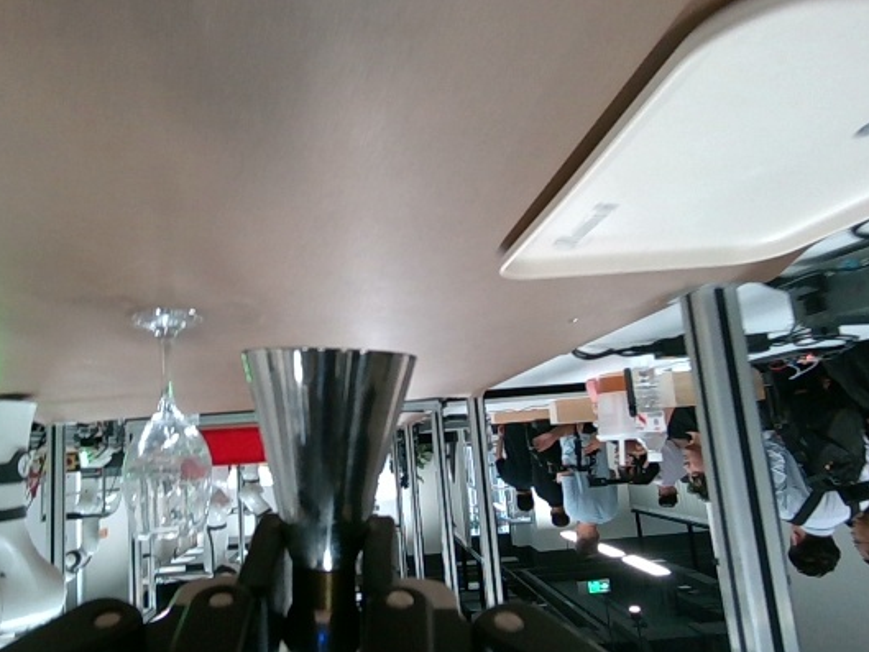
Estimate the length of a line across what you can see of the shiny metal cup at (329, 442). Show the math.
True size ~ 4.9 cm
Endpoints: (329, 350), (329, 570)
Size in the image = 570 - 350 = 220 px
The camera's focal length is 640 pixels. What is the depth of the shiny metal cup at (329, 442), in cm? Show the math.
Depth = focal length * true size / size in the image = 640 * 4.9 / 220 = 14.3 cm
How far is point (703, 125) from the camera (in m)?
0.284
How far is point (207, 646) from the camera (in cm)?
10.1
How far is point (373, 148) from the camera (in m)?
0.290
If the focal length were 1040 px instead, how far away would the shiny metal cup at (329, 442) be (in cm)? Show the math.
Depth = focal length * true size / size in the image = 1040 * 4.9 / 220 = 23.2 cm
